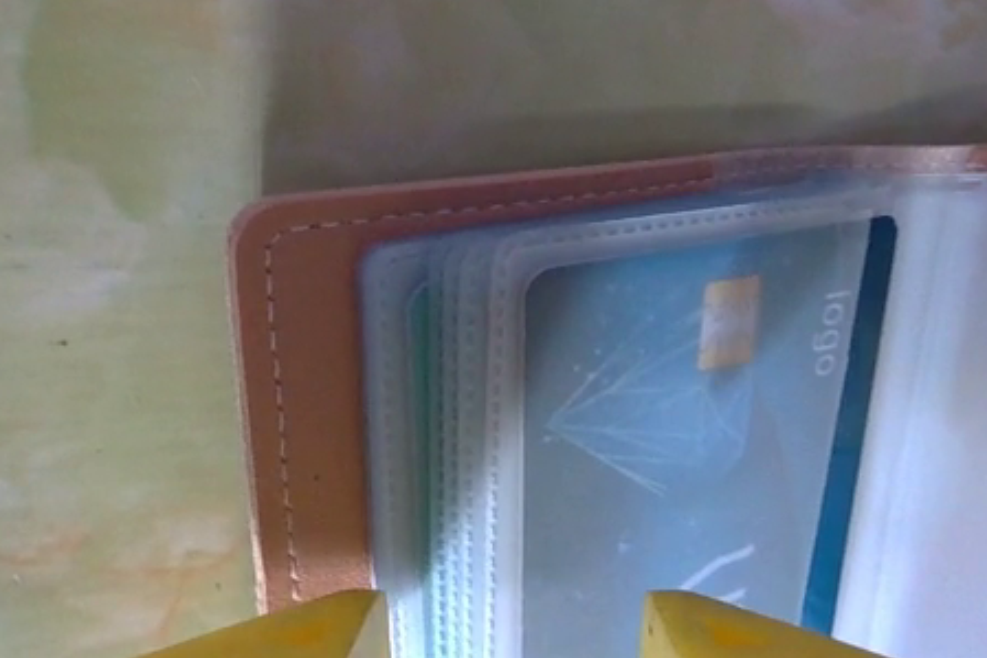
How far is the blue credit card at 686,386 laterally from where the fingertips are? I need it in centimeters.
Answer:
2 cm right
